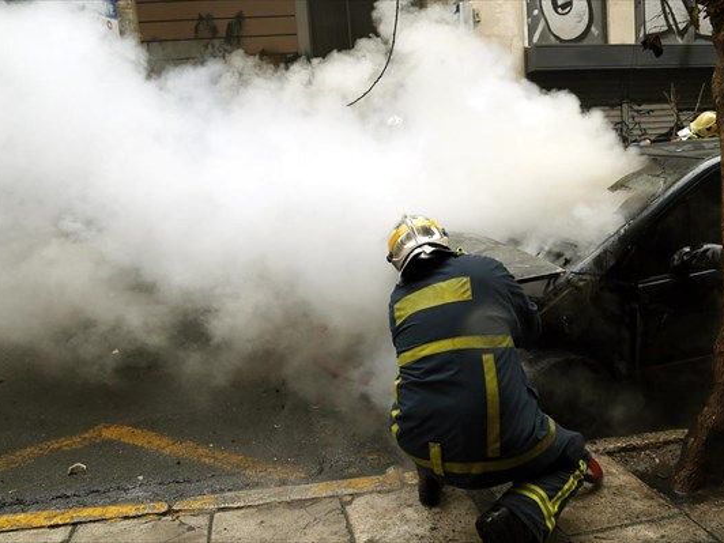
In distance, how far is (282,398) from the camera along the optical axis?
453 cm

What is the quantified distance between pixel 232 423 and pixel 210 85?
3759 millimetres

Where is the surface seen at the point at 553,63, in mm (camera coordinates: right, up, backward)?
(3391, 3691, -11414)

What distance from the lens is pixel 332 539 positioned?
2.86m

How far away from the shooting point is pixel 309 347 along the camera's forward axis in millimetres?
4937

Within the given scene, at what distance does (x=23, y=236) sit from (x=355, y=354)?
10.3ft

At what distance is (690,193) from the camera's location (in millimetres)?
3630

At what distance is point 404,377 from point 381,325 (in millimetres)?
1884

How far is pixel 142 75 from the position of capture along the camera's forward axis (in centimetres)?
596

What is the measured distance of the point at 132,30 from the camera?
29.7 feet

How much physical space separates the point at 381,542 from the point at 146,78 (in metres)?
4.84

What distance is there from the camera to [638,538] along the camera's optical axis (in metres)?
2.72

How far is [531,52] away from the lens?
11.3m

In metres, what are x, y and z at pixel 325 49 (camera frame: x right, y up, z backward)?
(-0.57, 3.55, -10.41)

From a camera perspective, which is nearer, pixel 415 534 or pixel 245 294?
pixel 415 534

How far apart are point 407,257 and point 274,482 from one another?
1595 mm

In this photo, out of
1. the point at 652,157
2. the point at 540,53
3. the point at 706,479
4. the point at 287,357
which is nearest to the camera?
the point at 706,479

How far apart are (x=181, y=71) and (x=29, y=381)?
3.73 meters

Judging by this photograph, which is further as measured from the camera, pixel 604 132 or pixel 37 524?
pixel 604 132

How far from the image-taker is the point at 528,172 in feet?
15.0

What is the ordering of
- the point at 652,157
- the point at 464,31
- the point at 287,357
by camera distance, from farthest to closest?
the point at 464,31, the point at 287,357, the point at 652,157

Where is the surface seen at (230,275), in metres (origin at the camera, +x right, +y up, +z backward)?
(-1.04, -0.03, -5.17)

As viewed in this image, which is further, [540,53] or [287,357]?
[540,53]
